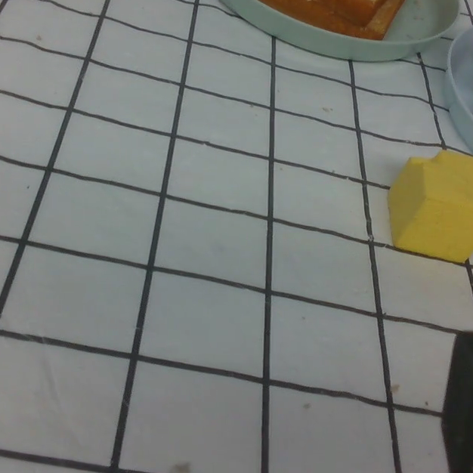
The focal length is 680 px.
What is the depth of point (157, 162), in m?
0.32
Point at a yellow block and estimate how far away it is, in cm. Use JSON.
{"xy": [443, 204], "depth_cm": 29.6}
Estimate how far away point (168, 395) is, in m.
0.23
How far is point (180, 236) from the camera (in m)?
0.29
